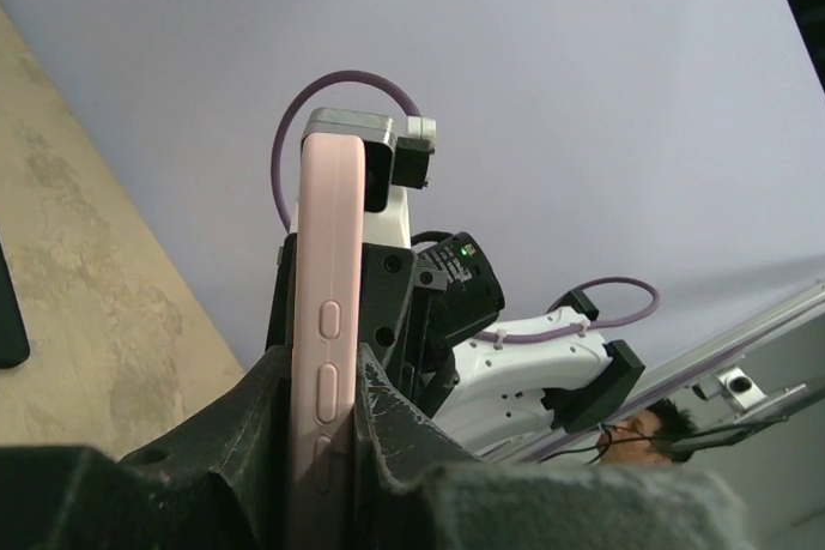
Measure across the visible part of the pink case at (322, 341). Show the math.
Actual span ≈ 1.2 cm
Endpoints: (295, 340), (357, 343)
Span in pixels = √((357 − 295)² + (343 − 340)²) = 62 px
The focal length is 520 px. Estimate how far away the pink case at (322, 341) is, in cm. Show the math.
Distance from the camera = focal length × actual span ÷ span in pixels = 520 × 1.2 ÷ 62 = 10.1 cm
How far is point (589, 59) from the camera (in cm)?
71.4
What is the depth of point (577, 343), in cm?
44.9
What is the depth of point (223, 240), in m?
0.774
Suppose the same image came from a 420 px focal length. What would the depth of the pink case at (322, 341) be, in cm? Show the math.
Distance from the camera = focal length × actual span ÷ span in pixels = 420 × 1.2 ÷ 62 = 8.1 cm
